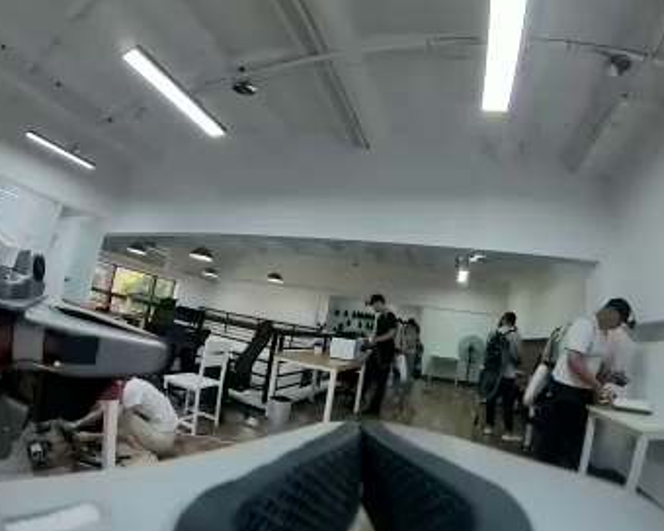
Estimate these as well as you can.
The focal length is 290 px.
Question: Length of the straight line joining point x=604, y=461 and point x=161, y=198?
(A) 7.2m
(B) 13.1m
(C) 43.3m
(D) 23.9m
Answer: A

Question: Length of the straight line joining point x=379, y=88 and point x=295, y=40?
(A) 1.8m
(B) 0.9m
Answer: B

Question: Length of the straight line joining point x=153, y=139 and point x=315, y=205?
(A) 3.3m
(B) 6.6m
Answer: A

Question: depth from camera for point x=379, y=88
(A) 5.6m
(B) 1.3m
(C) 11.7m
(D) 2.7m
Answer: D

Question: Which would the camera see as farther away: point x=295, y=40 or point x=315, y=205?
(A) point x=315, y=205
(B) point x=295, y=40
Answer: A

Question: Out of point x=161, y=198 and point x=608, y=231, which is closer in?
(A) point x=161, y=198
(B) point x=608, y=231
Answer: B

